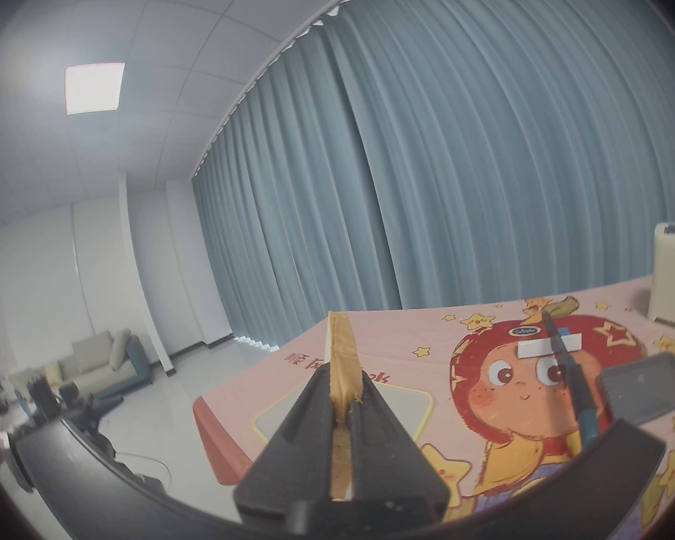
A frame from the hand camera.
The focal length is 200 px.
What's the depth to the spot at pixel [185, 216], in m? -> 2.850 m
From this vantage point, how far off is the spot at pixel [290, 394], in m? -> 0.365 m
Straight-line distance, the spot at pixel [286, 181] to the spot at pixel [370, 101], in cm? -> 86.6 cm
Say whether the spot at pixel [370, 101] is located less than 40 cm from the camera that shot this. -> No
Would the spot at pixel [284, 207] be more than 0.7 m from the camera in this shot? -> Yes
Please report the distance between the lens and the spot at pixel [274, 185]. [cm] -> 158.8 cm
